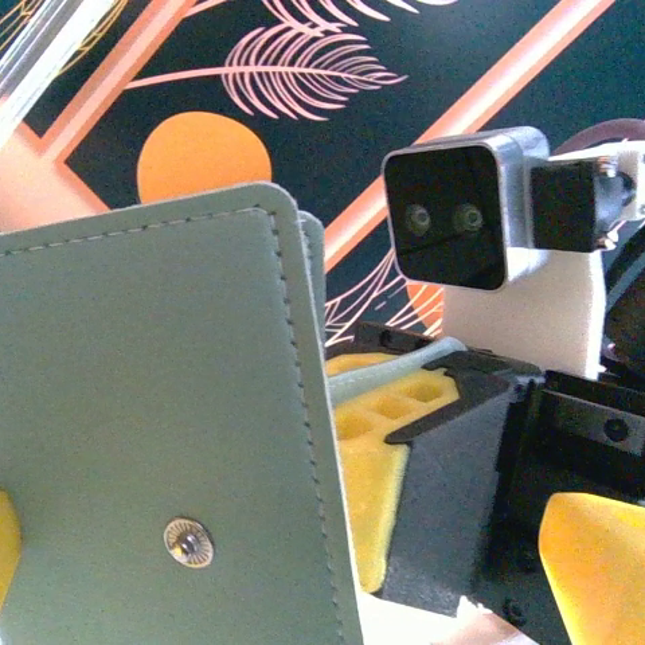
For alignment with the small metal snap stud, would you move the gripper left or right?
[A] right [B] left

[B]

